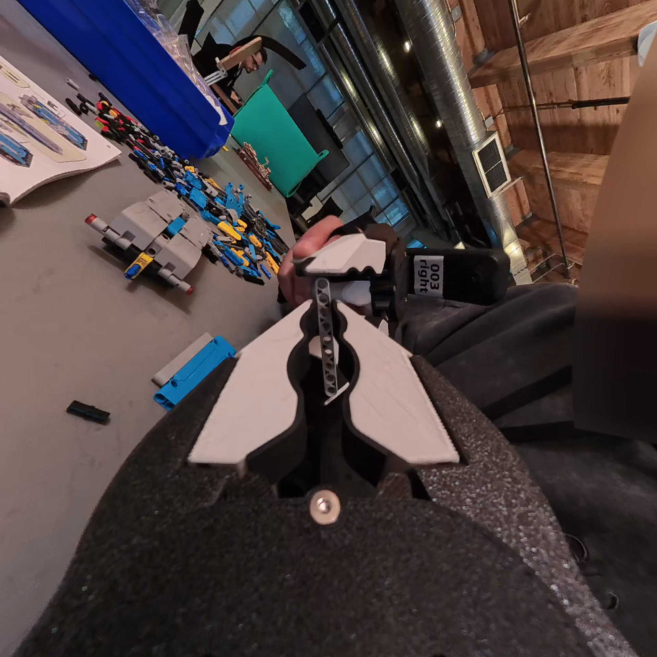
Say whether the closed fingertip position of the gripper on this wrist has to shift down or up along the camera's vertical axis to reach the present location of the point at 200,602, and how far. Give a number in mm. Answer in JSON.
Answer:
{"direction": "down", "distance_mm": 55}

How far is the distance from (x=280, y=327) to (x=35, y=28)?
1.834 feet

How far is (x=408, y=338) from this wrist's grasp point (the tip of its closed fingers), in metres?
0.310

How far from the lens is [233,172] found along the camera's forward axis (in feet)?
2.546

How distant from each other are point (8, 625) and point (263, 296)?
34.3 centimetres

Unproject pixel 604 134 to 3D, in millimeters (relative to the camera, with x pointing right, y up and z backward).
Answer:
(2826, 1979, -2819)

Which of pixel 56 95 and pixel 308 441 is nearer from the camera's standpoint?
pixel 308 441

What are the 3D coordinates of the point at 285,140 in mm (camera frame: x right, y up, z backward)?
(-205, 894, -1313)

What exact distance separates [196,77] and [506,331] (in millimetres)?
686

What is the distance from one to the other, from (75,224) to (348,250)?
202 millimetres

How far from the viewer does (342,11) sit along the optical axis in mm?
4008

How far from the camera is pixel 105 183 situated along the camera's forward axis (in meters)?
0.260

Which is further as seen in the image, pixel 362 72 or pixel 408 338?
pixel 362 72

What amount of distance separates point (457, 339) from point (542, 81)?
4.305 meters

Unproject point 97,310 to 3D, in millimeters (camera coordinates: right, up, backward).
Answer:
(-144, 11, -172)

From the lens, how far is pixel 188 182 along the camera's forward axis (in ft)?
1.371

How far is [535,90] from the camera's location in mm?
3117

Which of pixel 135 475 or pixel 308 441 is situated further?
pixel 308 441

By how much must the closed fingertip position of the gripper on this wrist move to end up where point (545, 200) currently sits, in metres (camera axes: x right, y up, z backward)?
(3.064, 1.796, -3.731)

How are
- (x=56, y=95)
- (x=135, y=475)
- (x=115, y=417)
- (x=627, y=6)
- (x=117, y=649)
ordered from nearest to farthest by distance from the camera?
(x=117, y=649) < (x=135, y=475) < (x=115, y=417) < (x=56, y=95) < (x=627, y=6)

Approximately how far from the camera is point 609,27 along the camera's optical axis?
208.3 centimetres

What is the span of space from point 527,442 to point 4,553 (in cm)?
36.0

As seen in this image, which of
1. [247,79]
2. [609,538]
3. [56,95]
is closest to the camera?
[609,538]

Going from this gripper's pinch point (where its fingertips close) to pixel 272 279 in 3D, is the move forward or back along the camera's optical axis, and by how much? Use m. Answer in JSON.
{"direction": "forward", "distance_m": 0.323}

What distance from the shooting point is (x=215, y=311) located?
27.6cm

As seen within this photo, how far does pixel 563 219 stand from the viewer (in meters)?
3.836

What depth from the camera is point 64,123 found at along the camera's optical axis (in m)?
0.259
